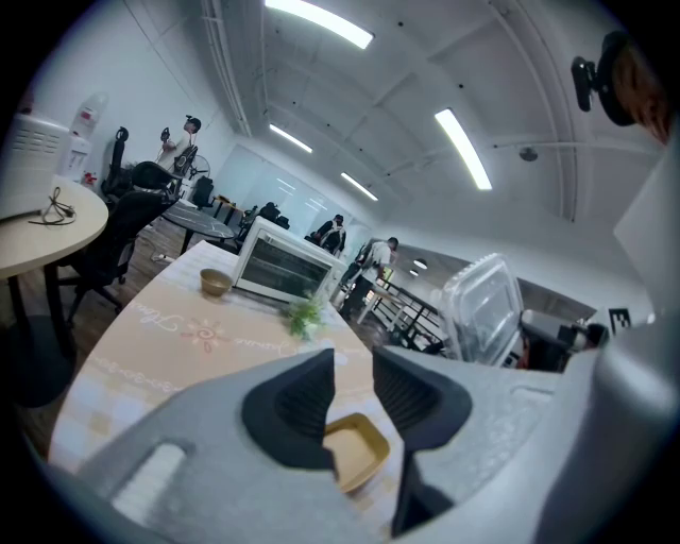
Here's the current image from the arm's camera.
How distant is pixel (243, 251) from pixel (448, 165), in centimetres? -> about 377.8 cm
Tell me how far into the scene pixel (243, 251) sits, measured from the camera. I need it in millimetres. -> about 501 mm
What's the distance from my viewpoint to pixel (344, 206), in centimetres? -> about 496.1 cm
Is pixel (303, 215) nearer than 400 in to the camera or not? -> yes
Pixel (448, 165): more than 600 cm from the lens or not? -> no
